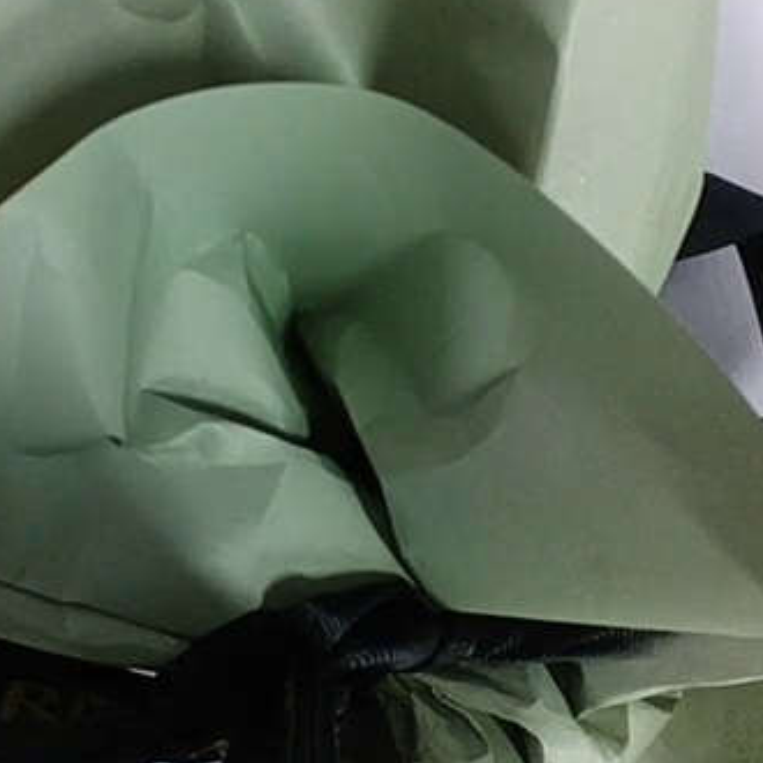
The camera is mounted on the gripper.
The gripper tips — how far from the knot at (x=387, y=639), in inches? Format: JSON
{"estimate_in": 0.5}

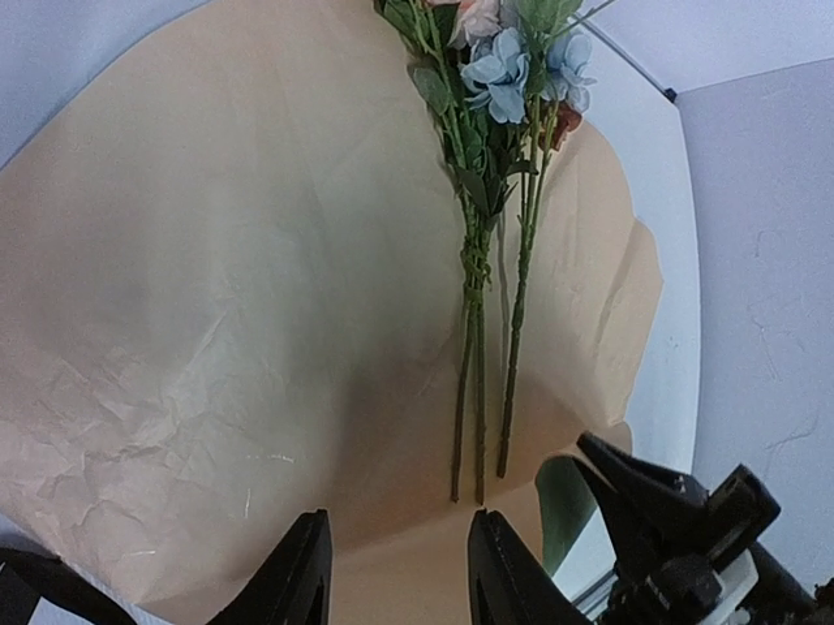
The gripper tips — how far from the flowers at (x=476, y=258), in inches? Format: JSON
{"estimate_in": 9.3}

